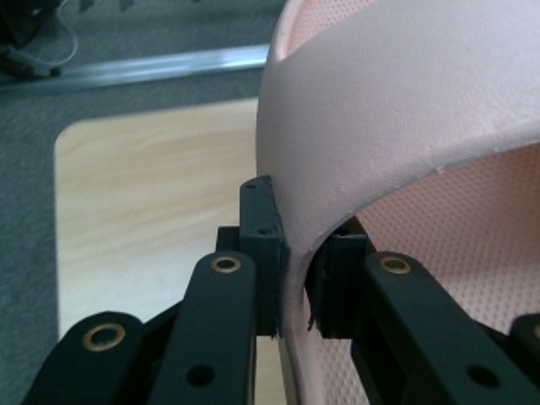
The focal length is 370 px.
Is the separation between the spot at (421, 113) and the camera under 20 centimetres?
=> yes
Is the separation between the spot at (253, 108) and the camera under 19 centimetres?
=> no
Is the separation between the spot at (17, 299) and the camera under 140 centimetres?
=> yes
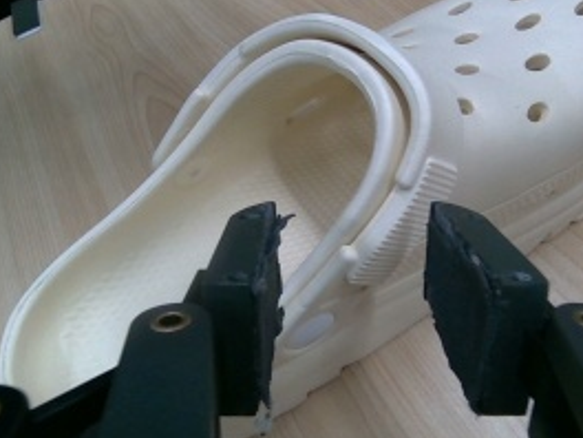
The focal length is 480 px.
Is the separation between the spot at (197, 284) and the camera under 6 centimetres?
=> no
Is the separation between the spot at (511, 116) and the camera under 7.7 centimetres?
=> no
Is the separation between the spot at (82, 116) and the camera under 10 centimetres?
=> no
